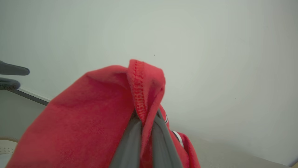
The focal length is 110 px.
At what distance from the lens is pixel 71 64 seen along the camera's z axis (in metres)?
0.684

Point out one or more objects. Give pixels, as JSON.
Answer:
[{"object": "clothing", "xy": [92, 121]}]

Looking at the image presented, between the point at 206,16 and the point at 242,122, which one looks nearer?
the point at 206,16

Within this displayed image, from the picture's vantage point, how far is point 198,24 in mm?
545

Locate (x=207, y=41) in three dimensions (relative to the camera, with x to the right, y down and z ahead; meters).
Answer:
(0.297, -0.264, 0.568)

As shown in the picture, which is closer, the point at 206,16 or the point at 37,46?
the point at 206,16

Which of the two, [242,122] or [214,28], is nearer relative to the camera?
[214,28]

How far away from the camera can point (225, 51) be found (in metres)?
0.576

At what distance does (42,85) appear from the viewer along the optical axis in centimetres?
75.2

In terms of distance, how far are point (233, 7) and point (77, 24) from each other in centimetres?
79.7

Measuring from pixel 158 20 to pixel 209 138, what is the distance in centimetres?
79.1

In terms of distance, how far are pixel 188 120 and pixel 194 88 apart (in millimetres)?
214

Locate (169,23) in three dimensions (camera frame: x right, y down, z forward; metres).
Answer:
(0.102, -0.351, 0.558)

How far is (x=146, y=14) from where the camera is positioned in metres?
0.556

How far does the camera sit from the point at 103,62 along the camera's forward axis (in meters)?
0.660

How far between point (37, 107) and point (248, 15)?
4.580ft

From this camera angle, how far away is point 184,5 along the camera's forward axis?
526mm

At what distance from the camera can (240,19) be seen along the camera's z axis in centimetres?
51.7
